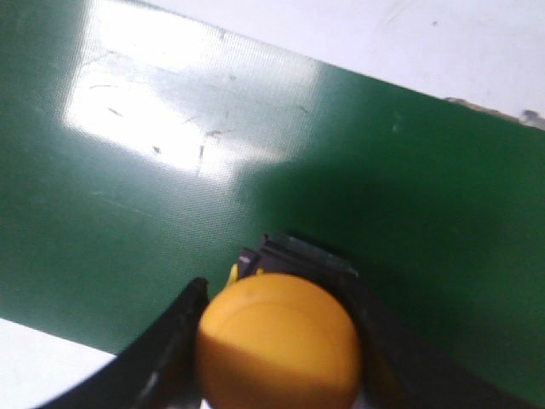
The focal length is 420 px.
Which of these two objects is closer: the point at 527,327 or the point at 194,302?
the point at 194,302

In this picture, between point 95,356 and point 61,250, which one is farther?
point 95,356

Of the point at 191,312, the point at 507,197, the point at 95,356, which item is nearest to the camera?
the point at 191,312

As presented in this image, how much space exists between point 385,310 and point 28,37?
178mm

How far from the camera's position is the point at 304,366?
0.083 meters

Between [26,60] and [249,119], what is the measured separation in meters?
0.097

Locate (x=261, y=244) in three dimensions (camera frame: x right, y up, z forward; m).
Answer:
(-0.003, -0.015, 0.125)

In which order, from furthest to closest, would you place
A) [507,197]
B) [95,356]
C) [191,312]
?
[95,356] → [507,197] → [191,312]

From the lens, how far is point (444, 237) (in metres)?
0.177

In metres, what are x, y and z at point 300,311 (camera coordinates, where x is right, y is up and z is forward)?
(0.006, -0.024, 0.088)

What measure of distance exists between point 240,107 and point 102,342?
4.62 inches

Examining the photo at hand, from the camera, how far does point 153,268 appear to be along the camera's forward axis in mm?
181

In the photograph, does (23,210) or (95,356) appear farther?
(95,356)

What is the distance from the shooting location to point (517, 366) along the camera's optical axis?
179 millimetres

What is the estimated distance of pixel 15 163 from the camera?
181 mm

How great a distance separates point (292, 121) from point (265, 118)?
11 mm

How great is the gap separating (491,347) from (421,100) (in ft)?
0.356

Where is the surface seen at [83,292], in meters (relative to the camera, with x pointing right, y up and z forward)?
(-0.080, -0.042, 0.182)

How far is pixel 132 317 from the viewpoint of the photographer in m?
0.182

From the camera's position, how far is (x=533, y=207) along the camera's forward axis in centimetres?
17.6

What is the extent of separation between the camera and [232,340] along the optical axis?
0.086 metres

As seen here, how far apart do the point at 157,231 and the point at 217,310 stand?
97 mm

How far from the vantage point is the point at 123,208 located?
0.180 metres
